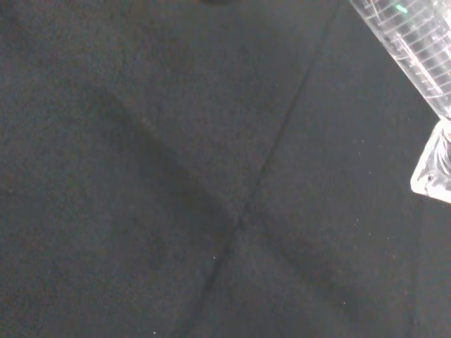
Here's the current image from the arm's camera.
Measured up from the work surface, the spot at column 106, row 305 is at 0.00 m.
